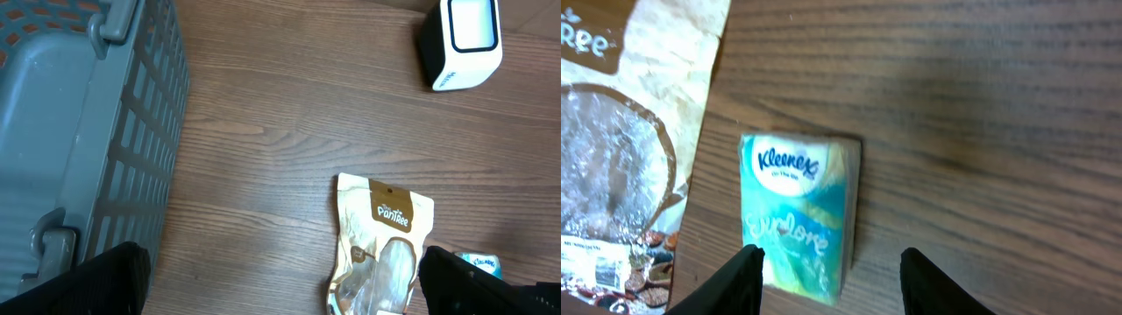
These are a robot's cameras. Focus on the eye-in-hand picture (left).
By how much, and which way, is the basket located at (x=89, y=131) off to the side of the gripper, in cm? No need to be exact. 10 to the left
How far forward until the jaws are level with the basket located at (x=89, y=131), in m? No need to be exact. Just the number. 0.07
